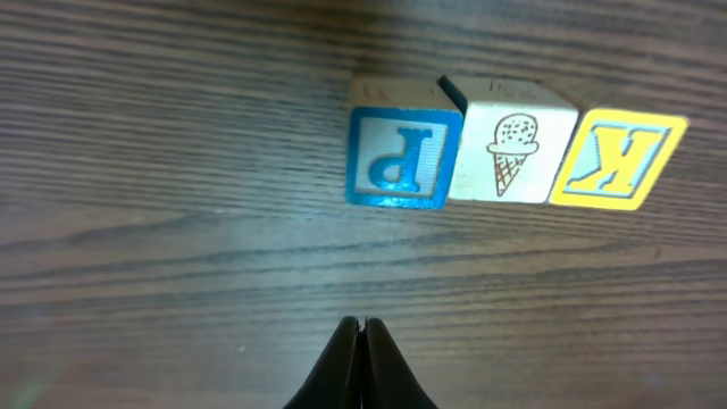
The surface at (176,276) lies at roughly 6.3 inches from the camera.
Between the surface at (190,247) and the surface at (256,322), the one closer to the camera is the surface at (190,247).
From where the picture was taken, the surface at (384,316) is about 7.0 inches away.
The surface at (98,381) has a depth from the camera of 7.7 inches.
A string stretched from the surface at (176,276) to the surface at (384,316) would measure 3.8 inches.
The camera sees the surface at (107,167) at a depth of 5.2 inches.
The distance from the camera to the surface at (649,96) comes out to 4.9 inches.
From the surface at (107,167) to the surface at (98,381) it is 5.3 inches.
